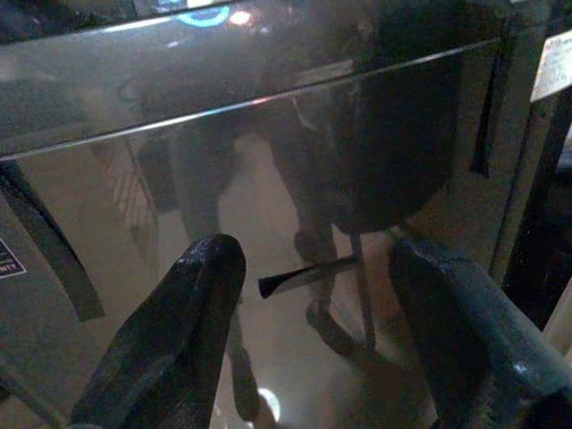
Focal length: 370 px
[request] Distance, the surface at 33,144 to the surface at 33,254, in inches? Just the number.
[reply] 2.8
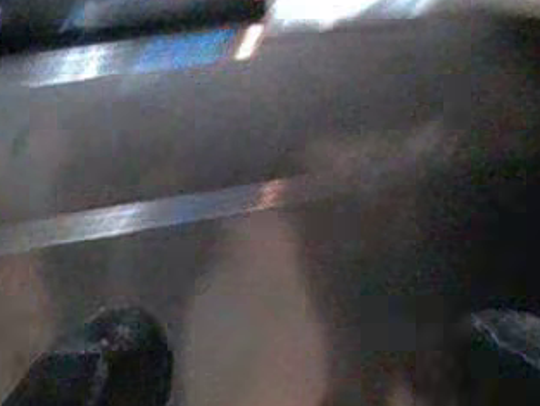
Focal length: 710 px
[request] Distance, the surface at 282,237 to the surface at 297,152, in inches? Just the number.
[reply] 1.3
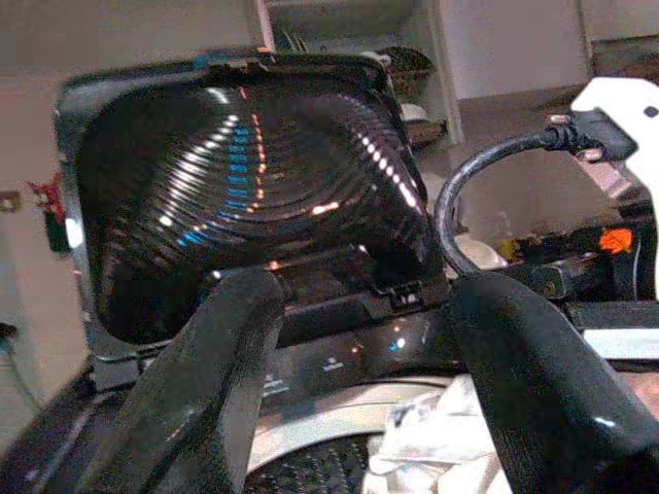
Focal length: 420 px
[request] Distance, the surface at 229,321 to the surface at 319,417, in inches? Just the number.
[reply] 20.1
